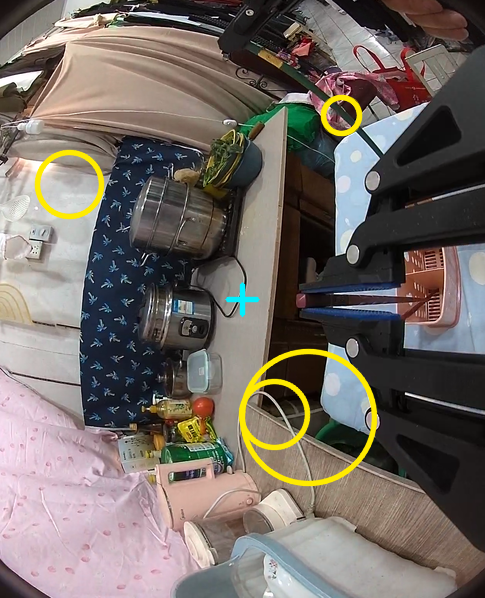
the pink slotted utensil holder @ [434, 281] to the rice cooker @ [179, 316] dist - 29 in
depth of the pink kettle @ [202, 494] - 16 in
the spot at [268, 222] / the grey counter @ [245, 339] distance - 14 in
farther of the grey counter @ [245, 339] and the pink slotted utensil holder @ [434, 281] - the grey counter
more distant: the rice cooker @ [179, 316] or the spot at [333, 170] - the spot at [333, 170]
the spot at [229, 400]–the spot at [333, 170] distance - 46 in
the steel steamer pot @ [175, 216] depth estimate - 28 in
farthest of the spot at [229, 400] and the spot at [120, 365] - the spot at [120, 365]
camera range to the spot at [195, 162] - 40 in
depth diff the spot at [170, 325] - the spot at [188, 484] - 14 in
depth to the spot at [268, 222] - 27 in
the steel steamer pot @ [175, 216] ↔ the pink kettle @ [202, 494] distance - 32 in
